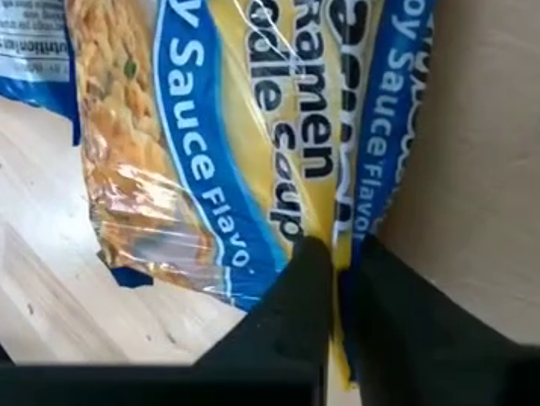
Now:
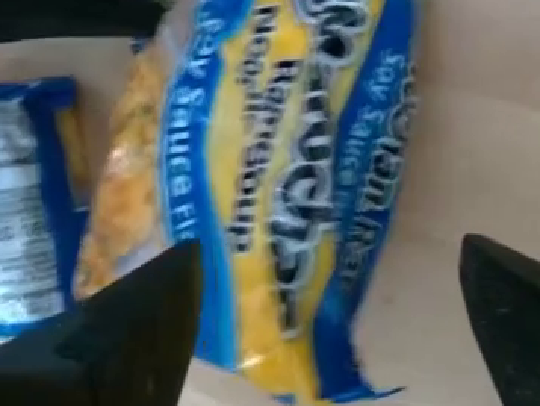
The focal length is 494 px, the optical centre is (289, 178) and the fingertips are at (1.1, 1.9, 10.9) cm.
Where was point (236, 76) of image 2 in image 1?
out of view
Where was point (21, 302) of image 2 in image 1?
[21, 53]
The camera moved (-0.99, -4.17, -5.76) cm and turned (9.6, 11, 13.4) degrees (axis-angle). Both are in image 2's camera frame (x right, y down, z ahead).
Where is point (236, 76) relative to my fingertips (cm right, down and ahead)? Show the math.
Same point in image 1: out of view, so can't triangulate
Estimated depth ≈ 14.4 cm
Right of the camera = (x − centre x) × depth / focal length = (236 − 289) × 14.4 / 494 = -1.5 cm
Down from the camera = (y − centre y) × depth / focal length = (76 − 178) × 14.4 / 494 = -3.0 cm
Offset = (right, down, depth) − fingertips = (-1.5, -3.0, 14.4) − (1.1, 1.9, 10.9) = (-2.6, -4.9, 3.5) cm
If I closed now, would that point be between the fingertips? no
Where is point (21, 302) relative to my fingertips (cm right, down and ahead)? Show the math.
Same point in image 1: (21, 53)
Lens distortion: small
Without the rotation = (21, 53) rotated by (-9.6, -11, -13.4) degrees = (-126, 211)
Disparity in x = -126 − 21 = -147 px
Pixels from centre = -126 − 289 = -415 px
Depth = (focal length × move right − pixels from centre × move ahead) / disparity = (494 × (-0.99) − (-415) × (-5.76)) / (-147) = (-489.06 − 2390.4) / (-147) = -2879.46 / (-147) = 19.6 cm
Right of the camera = (x − centre x) × depth / focal length = (21 − 289) × 19.6 / 494 = -10.6 cm
Down from the camera = (y − centre y) × depth / focal length = (302 − 178) × 19.6 / 494 = 4.9 cm
Offset = (right, down, depth) − fingertips = (-10.6, 4.9, 19.6) − (1.1, 1.9, 10.9) = (-11.7, 3.0, 8.7) cm
If I closed now, would that point be between the fingertips? no
